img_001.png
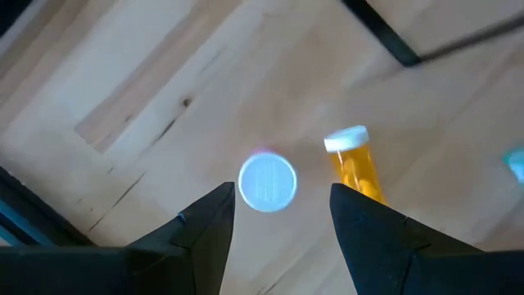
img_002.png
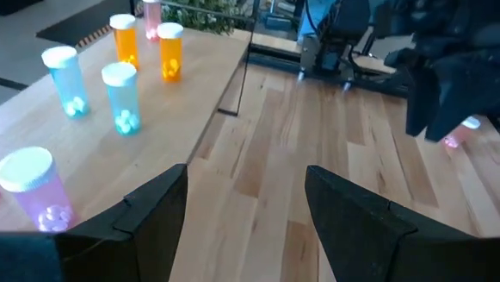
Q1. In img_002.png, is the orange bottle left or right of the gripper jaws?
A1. left

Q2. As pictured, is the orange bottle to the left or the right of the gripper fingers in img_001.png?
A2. right

